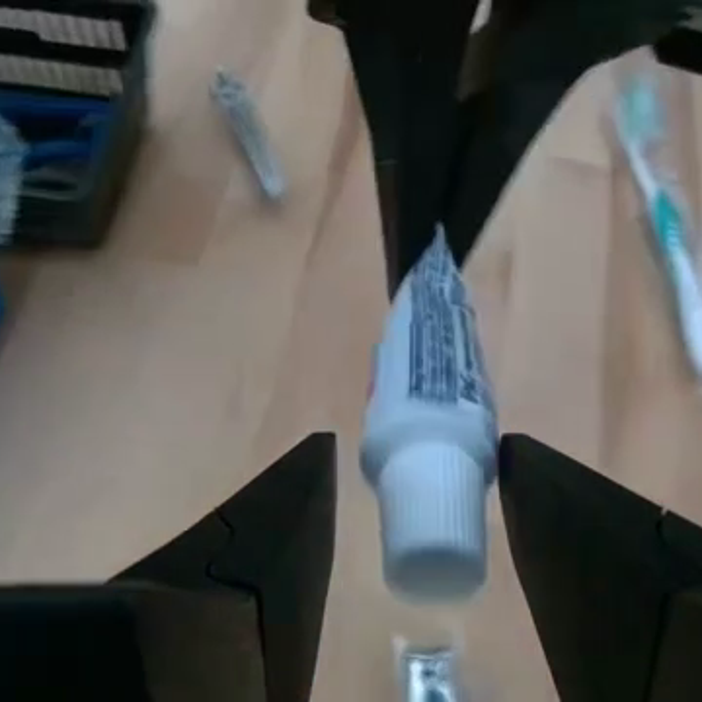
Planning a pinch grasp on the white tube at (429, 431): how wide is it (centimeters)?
2.2 centimeters
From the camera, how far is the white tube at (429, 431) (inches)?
4.0 inches
